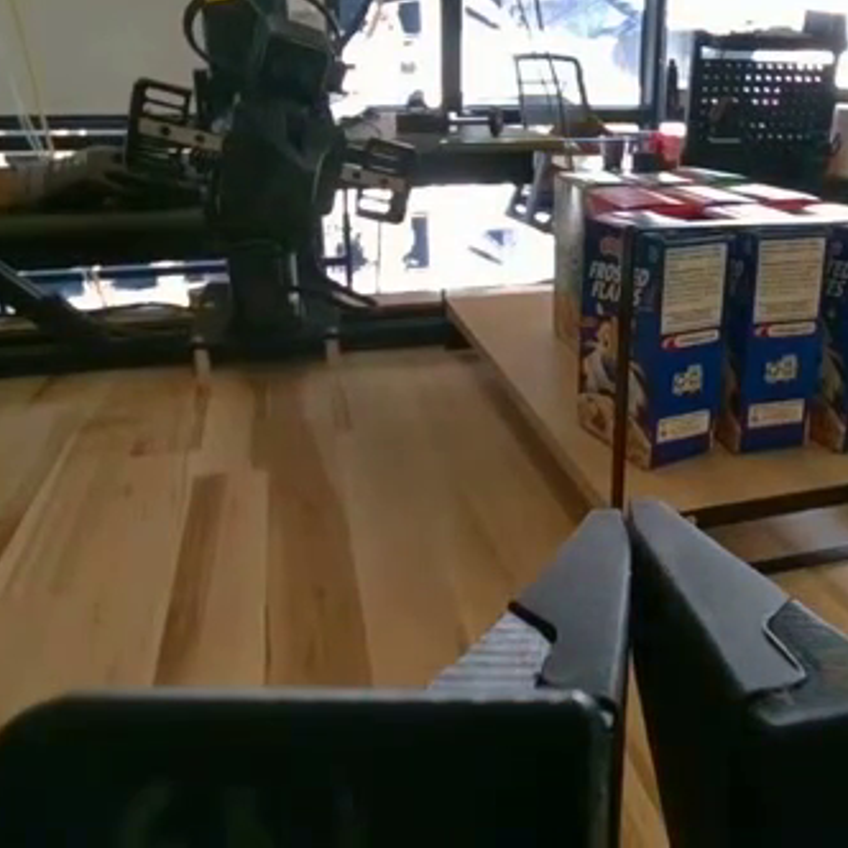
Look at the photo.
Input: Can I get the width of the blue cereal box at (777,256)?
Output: 2.0 in
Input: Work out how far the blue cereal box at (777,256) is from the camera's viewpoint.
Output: 16.1 in
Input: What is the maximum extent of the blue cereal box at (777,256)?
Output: 4.6 in
